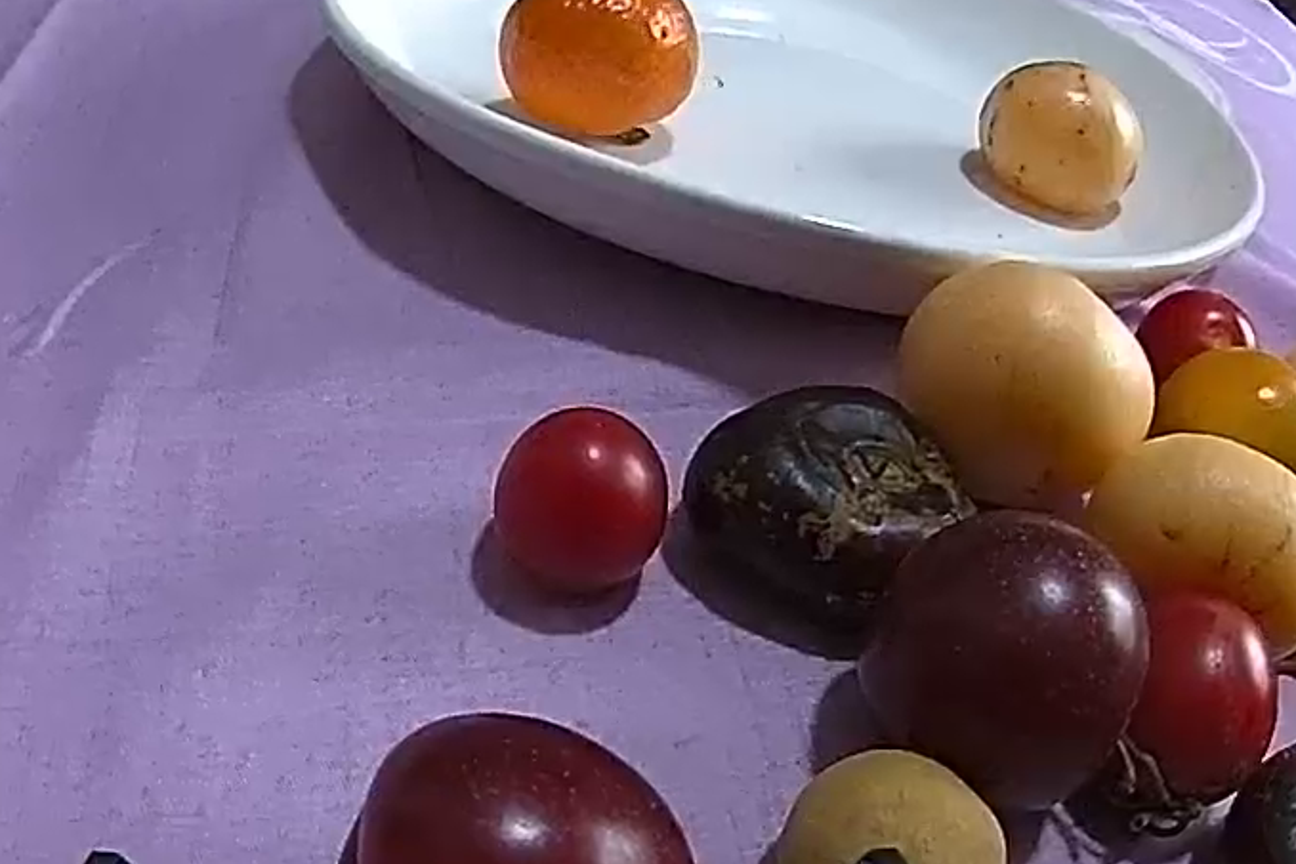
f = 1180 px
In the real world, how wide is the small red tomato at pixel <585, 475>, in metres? Roughly 0.025 m.
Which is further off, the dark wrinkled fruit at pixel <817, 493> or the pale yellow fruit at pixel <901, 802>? The dark wrinkled fruit is deeper.
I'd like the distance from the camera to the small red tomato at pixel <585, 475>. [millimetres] It's roughly 164 mm from the lens.
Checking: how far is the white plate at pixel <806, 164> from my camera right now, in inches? Somewhere near 10.9 in.
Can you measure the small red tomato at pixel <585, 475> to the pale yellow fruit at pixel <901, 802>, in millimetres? Straight line: 63 mm.
